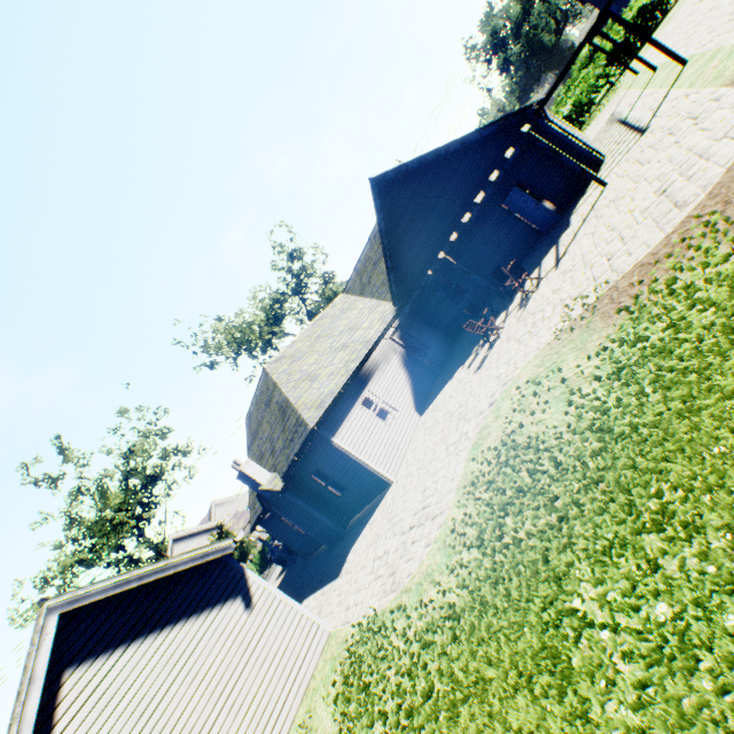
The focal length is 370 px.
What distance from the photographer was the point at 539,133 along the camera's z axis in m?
14.0

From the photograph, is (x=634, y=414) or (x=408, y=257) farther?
(x=408, y=257)

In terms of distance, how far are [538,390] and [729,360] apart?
11.8ft

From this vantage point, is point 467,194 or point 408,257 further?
point 408,257

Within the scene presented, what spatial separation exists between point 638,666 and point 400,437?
462 inches

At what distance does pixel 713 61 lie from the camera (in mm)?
9562

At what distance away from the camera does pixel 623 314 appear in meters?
6.00

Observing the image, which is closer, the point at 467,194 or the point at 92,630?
the point at 92,630

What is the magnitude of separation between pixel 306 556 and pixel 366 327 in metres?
12.7

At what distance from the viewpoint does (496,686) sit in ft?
12.2

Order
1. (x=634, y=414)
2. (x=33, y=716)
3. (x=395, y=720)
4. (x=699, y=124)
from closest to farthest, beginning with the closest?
(x=634, y=414)
(x=395, y=720)
(x=33, y=716)
(x=699, y=124)

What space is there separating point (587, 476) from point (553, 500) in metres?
0.56

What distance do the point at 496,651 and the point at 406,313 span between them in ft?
46.2

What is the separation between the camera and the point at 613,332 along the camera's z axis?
5.97 metres

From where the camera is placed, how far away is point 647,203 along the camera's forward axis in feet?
25.7

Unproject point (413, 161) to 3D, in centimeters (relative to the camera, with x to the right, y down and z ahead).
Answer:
(199, -882, 1572)

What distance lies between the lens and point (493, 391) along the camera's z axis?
30.7 ft

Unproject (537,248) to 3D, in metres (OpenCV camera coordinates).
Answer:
(7.04, -4.90, 15.16)

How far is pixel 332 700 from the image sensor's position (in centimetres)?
692

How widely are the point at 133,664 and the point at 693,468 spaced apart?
10328mm

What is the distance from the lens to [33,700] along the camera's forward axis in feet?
21.2

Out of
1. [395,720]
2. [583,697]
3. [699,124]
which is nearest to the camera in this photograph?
[583,697]

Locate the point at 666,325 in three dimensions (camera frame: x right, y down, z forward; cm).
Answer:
(395, -55, 483)
